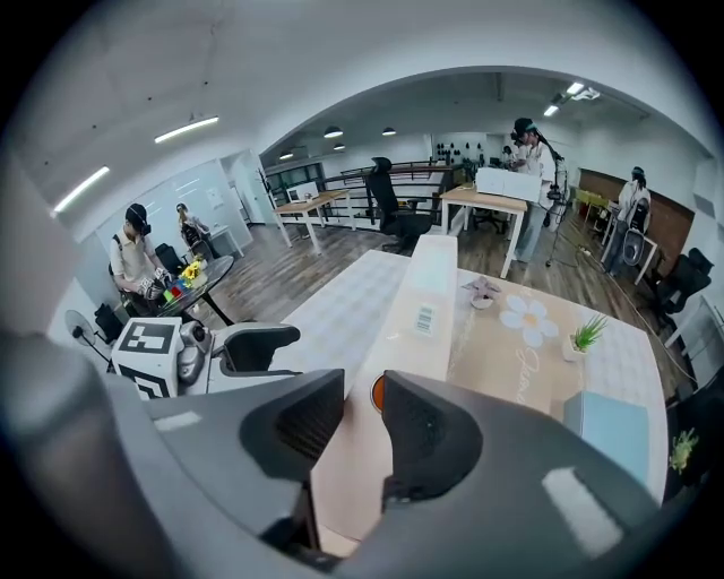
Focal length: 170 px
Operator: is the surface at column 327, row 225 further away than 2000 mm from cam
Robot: yes
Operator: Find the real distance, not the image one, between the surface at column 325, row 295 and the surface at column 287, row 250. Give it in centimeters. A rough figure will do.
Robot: around 275 cm
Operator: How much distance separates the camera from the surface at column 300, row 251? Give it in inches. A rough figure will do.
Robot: around 109 in
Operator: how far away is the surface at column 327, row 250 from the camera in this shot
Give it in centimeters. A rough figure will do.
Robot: around 256 cm
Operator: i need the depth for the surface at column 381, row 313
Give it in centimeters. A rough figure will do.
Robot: around 47 cm
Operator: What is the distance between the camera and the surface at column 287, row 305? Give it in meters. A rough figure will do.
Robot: around 1.75 m
